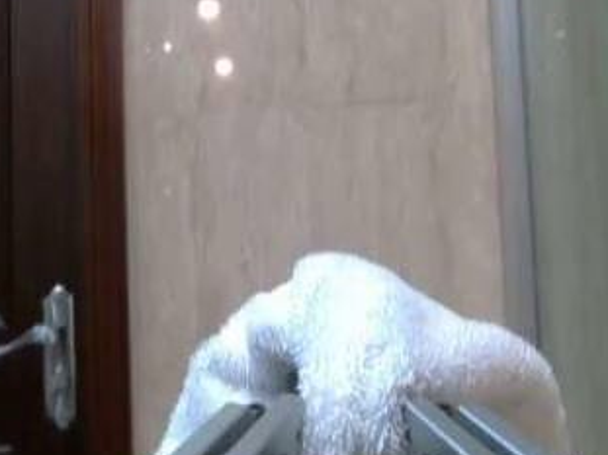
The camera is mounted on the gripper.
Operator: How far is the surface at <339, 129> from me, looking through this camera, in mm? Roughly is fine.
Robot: 870 millimeters
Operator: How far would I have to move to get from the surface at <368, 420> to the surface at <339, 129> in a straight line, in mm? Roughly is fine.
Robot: 712 millimeters
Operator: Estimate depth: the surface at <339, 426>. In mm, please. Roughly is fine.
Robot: 173 millimeters
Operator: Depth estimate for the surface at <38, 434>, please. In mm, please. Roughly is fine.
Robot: 927 millimeters
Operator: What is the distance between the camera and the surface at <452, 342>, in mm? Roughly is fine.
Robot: 188 millimeters
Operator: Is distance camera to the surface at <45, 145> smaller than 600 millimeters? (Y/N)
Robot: N
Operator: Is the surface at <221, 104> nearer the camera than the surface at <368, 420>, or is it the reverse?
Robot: the surface at <368, 420>
